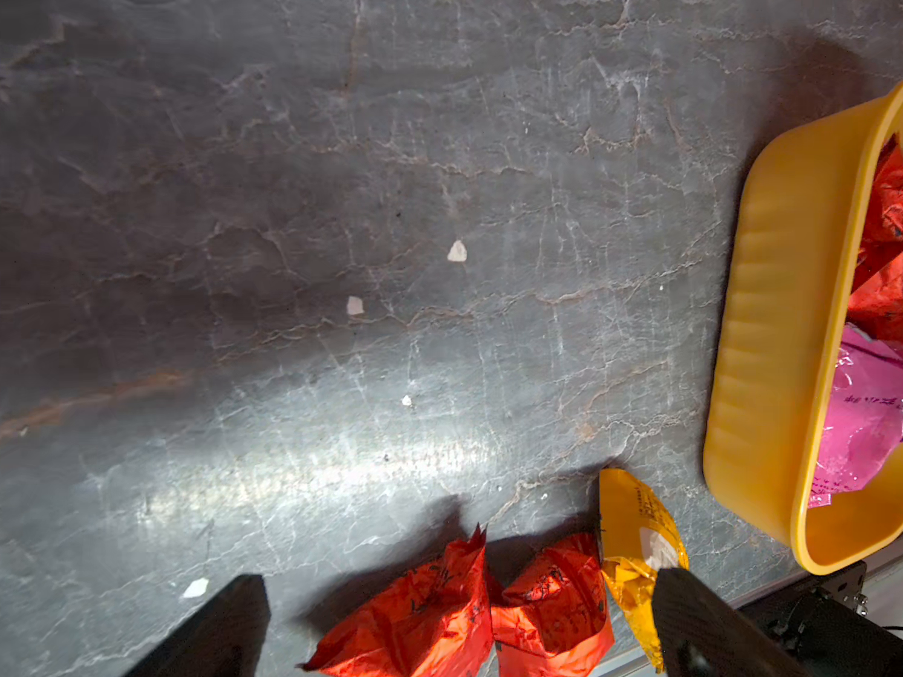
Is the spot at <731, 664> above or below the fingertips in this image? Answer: Below
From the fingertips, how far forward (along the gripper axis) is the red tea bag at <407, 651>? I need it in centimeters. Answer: ~3.1 centimeters
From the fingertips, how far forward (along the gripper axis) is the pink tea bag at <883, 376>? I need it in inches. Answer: ~4.2 inches
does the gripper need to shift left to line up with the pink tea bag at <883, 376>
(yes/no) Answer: No
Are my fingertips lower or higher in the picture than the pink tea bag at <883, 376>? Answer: Lower
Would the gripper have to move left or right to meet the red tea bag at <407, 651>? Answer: Left
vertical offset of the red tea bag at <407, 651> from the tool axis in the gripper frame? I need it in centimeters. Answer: Down: 7.9 centimeters
